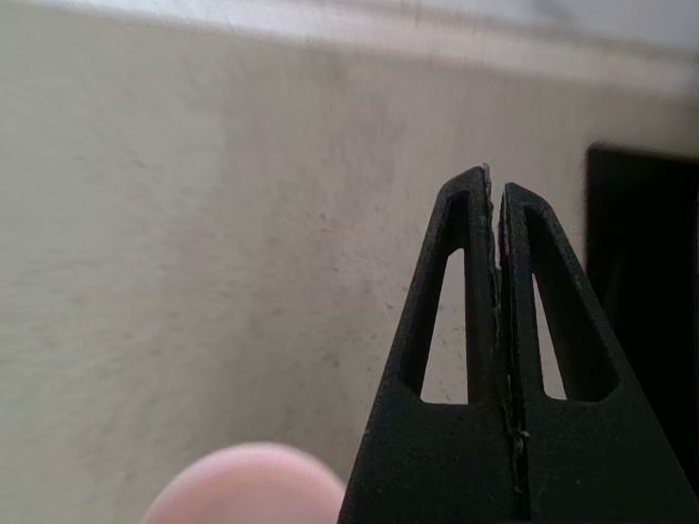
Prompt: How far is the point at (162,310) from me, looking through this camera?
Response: 0.455 m.

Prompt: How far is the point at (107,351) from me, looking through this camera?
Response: 0.445 m.

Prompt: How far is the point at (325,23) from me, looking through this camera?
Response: 0.511 m.

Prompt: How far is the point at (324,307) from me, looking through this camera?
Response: 0.460 m.

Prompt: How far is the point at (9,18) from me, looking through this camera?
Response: 0.527 m.

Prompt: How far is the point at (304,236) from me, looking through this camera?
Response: 0.477 m.

